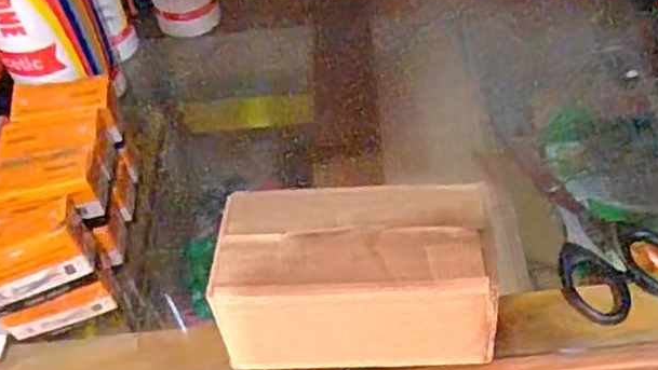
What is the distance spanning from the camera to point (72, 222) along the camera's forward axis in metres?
0.356

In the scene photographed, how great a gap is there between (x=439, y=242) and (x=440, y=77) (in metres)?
0.345

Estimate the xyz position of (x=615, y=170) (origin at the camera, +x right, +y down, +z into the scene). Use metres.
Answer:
(0.229, -0.011, 0.564)

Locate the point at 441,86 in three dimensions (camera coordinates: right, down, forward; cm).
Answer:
(9.9, -8.7, 62.8)

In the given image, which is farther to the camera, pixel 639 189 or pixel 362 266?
pixel 639 189

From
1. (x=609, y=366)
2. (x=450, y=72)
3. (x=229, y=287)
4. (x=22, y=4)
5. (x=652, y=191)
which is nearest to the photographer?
(x=229, y=287)

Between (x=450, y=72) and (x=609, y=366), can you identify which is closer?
(x=609, y=366)

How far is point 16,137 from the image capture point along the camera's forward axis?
38.1cm

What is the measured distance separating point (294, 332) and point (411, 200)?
79mm

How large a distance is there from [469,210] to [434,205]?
0.016m

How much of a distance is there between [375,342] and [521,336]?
0.075 meters

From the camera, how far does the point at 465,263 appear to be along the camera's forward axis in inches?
11.83

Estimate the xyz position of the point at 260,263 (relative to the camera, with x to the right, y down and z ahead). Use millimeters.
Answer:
(-29, 34, 310)

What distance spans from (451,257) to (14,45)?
26.2cm

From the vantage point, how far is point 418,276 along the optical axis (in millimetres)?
301

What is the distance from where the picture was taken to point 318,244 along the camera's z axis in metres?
0.314

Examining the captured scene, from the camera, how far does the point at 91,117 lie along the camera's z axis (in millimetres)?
385

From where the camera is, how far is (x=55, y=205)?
0.343 m

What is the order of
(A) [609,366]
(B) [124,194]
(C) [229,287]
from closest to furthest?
(C) [229,287] → (A) [609,366] → (B) [124,194]

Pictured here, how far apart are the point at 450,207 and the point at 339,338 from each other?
0.252 feet

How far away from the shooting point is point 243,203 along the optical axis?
337mm

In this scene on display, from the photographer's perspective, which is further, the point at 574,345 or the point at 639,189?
the point at 639,189

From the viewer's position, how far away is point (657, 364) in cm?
33.7
